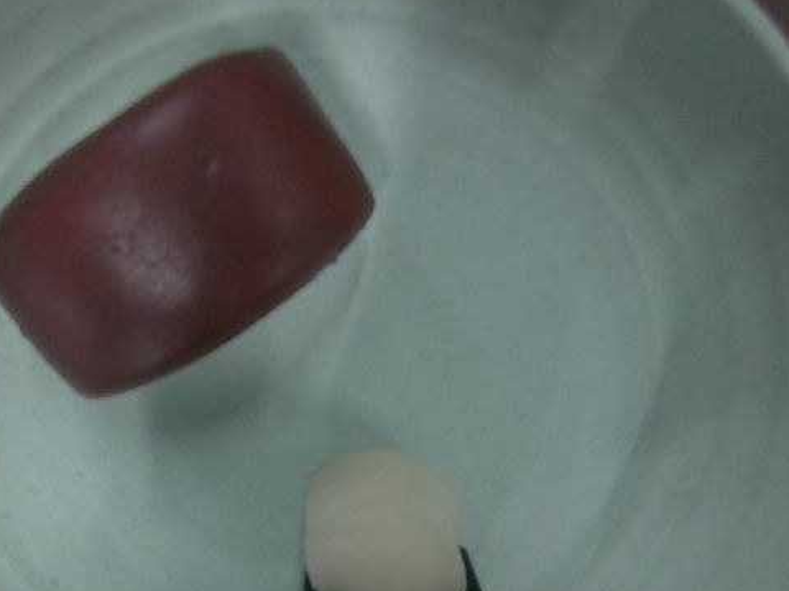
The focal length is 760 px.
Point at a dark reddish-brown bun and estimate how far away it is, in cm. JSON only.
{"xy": [173, 242], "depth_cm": 10.8}
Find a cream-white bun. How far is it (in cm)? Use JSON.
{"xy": [378, 527], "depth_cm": 14.0}
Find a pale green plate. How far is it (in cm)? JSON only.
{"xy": [618, 307], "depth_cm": 15.3}
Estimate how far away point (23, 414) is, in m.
0.156
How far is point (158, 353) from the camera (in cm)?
11.4
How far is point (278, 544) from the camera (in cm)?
16.7
